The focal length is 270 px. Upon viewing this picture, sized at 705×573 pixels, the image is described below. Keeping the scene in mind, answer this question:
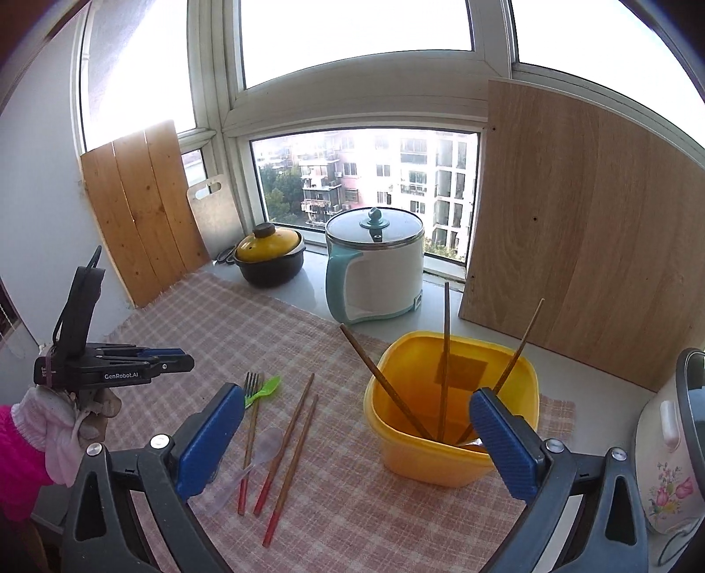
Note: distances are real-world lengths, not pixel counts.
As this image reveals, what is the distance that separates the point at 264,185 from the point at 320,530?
84.9 centimetres

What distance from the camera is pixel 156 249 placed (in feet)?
1.848

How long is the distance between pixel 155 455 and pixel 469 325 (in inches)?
18.79

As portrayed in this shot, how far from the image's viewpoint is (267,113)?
1.662 ft

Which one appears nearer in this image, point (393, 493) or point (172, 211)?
point (393, 493)

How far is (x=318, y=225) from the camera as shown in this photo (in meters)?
0.735

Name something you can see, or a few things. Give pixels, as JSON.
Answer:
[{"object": "clear spoon", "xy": [257, 459]}]

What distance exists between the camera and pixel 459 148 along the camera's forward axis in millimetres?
419

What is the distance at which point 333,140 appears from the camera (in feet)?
1.802

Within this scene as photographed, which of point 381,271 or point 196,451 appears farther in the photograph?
point 381,271

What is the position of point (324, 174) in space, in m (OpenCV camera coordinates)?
(-0.077, -0.331, 0.623)

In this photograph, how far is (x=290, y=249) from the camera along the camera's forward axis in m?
0.556

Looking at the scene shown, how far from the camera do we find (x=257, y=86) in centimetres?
47.8

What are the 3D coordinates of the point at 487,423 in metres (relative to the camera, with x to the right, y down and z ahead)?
(0.052, 0.046, 0.090)

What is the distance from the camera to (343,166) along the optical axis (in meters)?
0.583

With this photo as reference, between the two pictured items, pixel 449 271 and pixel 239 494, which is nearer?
pixel 239 494

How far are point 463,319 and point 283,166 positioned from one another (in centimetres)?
61.0

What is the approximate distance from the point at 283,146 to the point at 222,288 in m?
0.410
